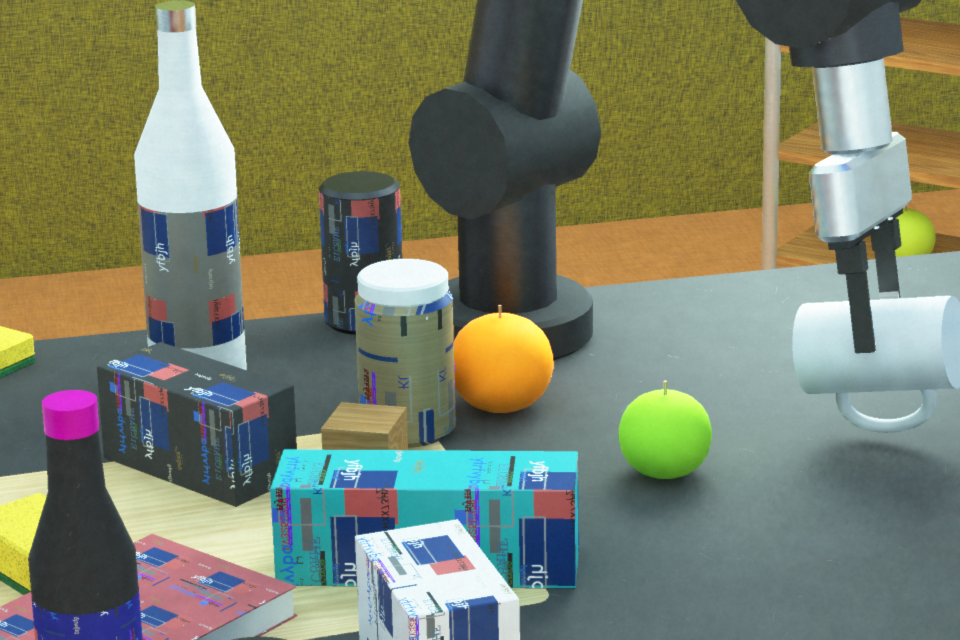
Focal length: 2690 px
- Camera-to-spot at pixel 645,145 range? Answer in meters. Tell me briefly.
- 4.62 meters from the camera.
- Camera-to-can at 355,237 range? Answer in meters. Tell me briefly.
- 2.16 meters from the camera.
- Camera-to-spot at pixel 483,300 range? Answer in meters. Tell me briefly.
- 2.14 meters from the camera.
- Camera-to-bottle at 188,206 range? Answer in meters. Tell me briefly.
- 2.03 meters from the camera.
